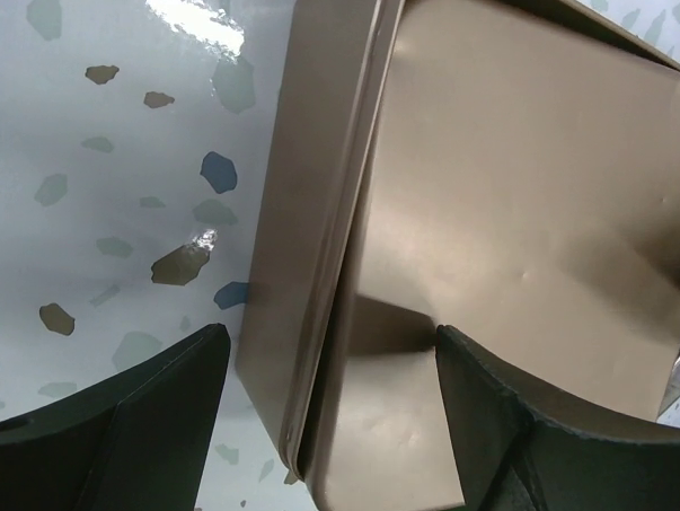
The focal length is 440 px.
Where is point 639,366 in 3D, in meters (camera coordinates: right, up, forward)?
(0.144, -0.053, 0.204)

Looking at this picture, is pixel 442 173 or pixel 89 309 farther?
pixel 89 309

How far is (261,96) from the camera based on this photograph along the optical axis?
15.7cm

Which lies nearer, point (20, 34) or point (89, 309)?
point (20, 34)

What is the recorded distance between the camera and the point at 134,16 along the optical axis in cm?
13.1

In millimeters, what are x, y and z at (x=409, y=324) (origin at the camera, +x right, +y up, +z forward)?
(23, -23, 143)

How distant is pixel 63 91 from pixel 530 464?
15.1 centimetres

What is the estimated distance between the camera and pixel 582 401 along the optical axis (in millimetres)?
83

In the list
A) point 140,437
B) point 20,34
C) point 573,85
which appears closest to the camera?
point 140,437

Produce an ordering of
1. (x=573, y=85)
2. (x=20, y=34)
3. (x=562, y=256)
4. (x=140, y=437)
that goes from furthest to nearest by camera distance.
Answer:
(x=562, y=256) > (x=573, y=85) > (x=20, y=34) > (x=140, y=437)

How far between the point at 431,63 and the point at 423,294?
0.228 ft

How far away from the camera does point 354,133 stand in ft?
0.392

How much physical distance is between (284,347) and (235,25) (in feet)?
0.353

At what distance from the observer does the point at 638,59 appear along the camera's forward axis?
16.0 centimetres

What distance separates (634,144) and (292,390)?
0.527ft

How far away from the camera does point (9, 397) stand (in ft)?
0.512

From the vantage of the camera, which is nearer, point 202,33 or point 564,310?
point 202,33

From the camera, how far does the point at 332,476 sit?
0.147 metres

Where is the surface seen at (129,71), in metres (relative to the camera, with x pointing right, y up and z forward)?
(-0.064, 0.056, 0.135)

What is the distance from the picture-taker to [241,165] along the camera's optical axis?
0.164 m

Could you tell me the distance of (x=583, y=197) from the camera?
164 mm

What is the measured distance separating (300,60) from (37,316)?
0.123 meters

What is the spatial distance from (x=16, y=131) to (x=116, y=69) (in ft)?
0.109
